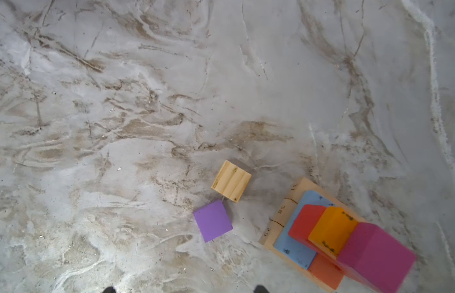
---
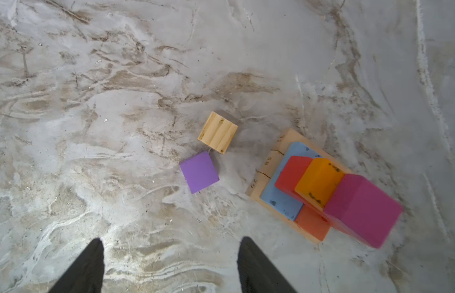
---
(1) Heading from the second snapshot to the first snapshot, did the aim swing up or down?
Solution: up
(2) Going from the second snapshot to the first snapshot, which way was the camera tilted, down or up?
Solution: up
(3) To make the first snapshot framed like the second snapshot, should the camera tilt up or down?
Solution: down
